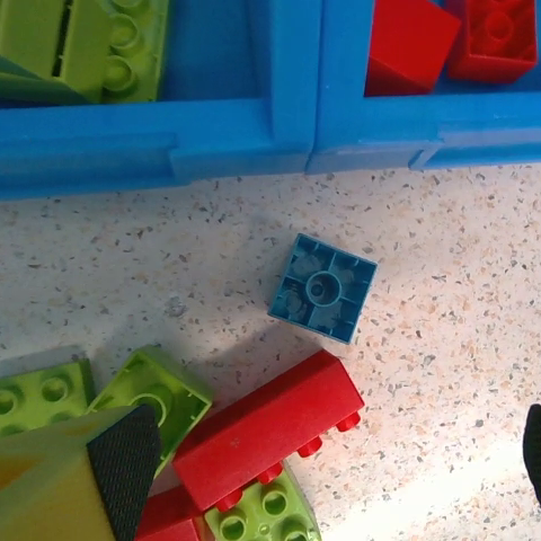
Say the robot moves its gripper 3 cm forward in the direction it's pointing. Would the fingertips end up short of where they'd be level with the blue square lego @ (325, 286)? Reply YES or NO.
YES.
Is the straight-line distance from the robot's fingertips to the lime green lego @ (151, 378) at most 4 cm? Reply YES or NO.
NO.
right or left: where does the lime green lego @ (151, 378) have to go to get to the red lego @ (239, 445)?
right
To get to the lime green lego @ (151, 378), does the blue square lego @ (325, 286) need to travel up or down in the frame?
down
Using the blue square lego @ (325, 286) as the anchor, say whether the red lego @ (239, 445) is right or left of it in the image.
left
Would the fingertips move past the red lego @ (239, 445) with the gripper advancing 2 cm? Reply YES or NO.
NO.
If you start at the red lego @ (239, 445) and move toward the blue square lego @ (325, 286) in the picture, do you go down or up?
up
